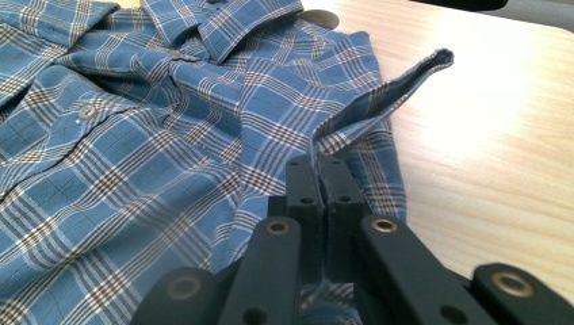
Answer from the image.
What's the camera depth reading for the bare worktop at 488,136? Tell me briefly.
Looks like 21.4 centimeters.
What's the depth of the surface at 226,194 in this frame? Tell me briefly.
18.4 centimeters, roughly.
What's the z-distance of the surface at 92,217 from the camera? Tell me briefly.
Its depth is about 16.5 centimeters.
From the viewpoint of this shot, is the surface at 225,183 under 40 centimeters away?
yes
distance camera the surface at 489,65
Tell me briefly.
25.8 centimeters or so.
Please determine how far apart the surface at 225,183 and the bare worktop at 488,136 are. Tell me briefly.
My estimate is 19.1 centimeters.
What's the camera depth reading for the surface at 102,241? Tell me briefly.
Approximately 15.7 centimeters.
